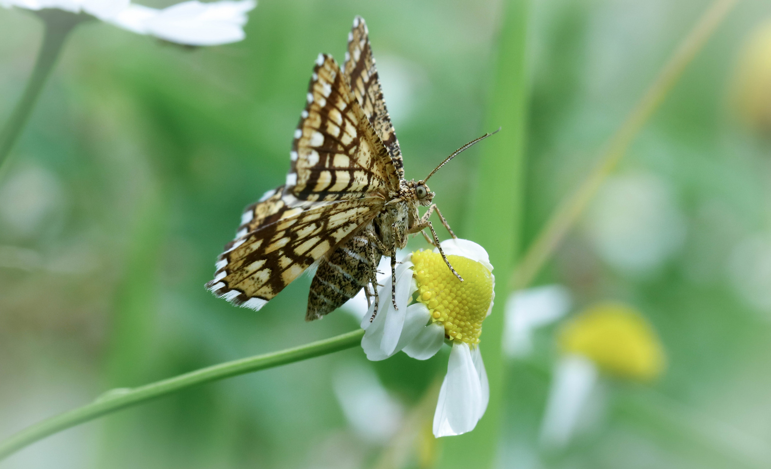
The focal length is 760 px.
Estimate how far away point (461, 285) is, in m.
0.053
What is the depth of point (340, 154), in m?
0.052
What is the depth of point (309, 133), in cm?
5.0
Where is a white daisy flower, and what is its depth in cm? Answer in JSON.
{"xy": [440, 324], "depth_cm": 5.2}
